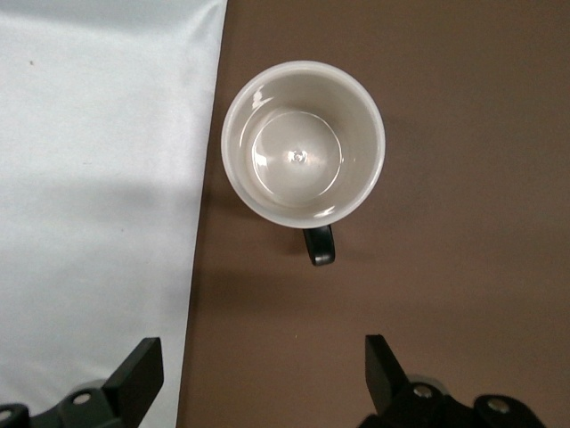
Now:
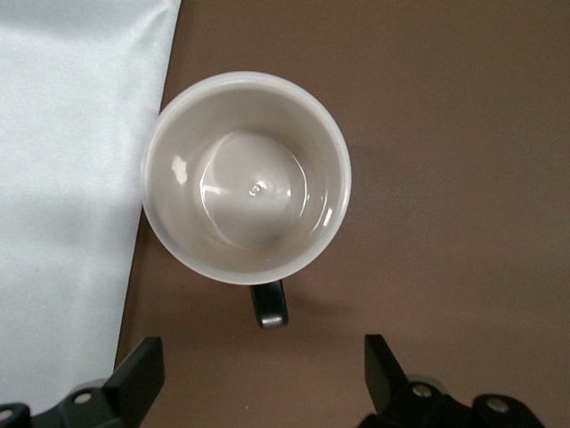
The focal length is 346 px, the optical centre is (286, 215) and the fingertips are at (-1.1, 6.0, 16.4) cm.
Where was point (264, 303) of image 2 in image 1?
[318, 243]
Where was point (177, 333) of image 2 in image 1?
[234, 285]
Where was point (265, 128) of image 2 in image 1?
[305, 104]
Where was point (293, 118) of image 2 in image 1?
[334, 96]
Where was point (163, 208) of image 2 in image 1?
[238, 171]
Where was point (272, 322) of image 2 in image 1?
[322, 259]
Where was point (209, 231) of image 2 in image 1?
[261, 192]
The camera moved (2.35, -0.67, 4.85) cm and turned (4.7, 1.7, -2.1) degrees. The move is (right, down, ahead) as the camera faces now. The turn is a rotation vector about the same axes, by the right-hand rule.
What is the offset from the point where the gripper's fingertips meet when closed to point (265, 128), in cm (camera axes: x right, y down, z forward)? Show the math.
In image 1: (305, 104)
Lens distortion: small
With the camera's turn undone = (305, 104) rotated by (-4.7, -1.7, 2.1) degrees = (298, 135)
Disparity in x = 298 - 265 = 33 px
Pixels from centre = 298 - 286 = 12 px
Depth = (focal length * move right - pixels from centre * move ahead) / disparity = (346 * 2.35 - 12 * 4.85) / 33 = (813.1 - 58.2) / 33 = 754.9 / 33 = 22.9 cm
Right of the camera = (x - centre x) * depth / focal length = (265 - 286) * 22.9 / 346 = -1.4 cm
Down from the camera = (y - centre y) * depth / focal length = (128 - 215) * 22.9 / 346 = -5.8 cm
Offset = (right, down, depth) - fingertips = (-1.4, -5.8, 22.9) - (-1.1, 6.0, 16.4) = (-0.3, -11.8, 6.5) cm
Would the fingertips close on that exact spot? no
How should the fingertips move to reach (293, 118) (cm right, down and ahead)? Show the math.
In image 1: (334, 96)
Lens distortion: small
With the camera's turn undone = (334, 96) rotated by (-4.7, -1.7, 2.1) degrees = (326, 129)
Disparity in x = 326 - 293 = 33 px
Pixels from centre = 326 - 286 = 40 px
Depth = (focal length * move right - pixels from centre * move ahead) / disparity = (346 * 2.35 - 40 * 4.85) / 33 = (813.1 - 194) / 33 = 619.1 / 33 = 18.8 cm
Right of the camera = (x - centre x) * depth / focal length = (293 - 286) * 18.8 / 346 = 0.4 cm
Down from the camera = (y - centre y) * depth / focal length = (118 - 215) * 18.8 / 346 = -5.3 cm
Offset = (right, down, depth) - fingertips = (0.4, -5.3, 18.8) - (-1.1, 6.0, 16.4) = (1.5, -11.3, 2.4) cm
Would the fingertips close on that exact spot? no
